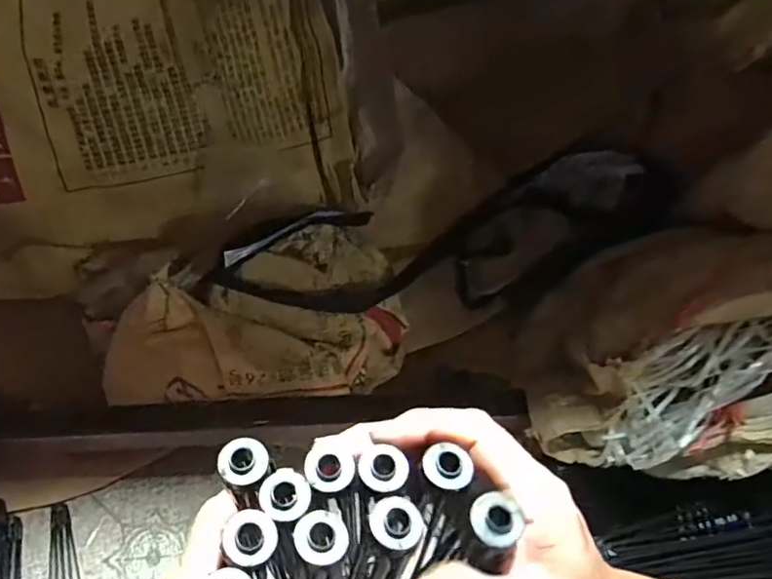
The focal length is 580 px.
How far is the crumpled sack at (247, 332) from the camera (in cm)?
68.3
